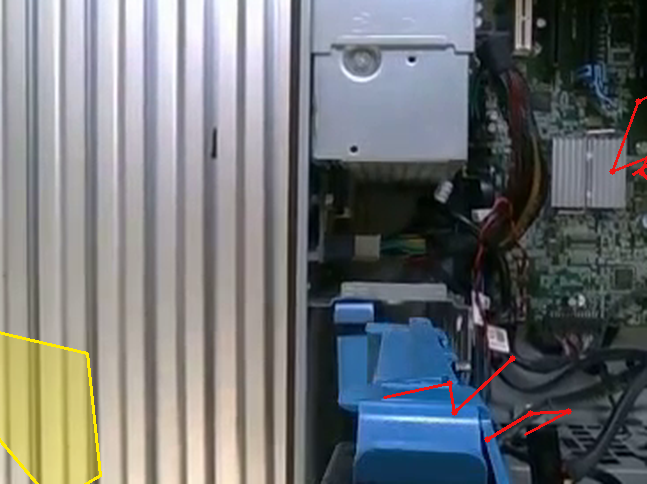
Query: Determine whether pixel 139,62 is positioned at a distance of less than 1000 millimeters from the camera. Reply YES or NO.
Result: YES
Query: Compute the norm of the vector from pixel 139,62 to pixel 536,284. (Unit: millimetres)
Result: About 284 millimeters
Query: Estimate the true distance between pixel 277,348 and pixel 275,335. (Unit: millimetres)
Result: About 8 millimeters
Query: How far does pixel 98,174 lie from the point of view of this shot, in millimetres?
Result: About 454 millimeters
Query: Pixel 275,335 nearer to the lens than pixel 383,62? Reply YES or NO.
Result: NO
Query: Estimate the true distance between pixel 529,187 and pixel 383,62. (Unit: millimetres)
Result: About 118 millimeters
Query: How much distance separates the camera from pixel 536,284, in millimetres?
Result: About 419 millimeters
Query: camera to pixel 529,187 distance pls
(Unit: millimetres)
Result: About 354 millimeters
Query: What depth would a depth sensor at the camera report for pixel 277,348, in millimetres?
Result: About 446 millimeters
